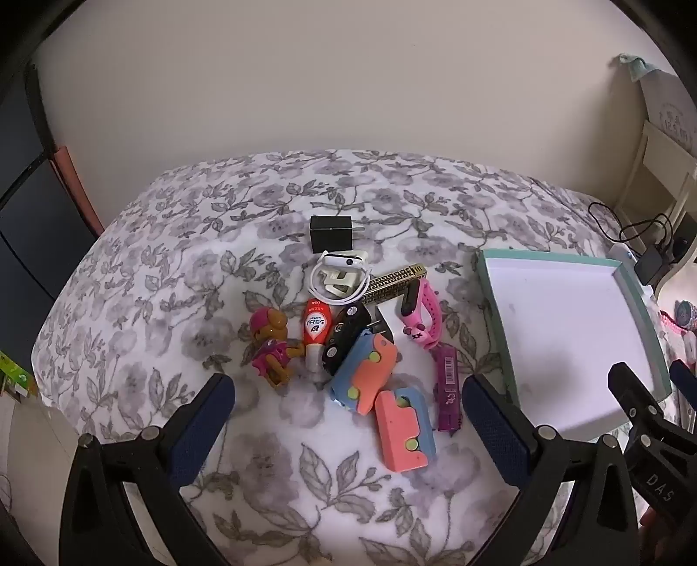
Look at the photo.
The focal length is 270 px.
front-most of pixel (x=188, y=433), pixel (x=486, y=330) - Pixel (x=188, y=433).
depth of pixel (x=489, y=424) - 8.0cm.
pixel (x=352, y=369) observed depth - 21.5cm.
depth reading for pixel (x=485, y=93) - 36.1cm.
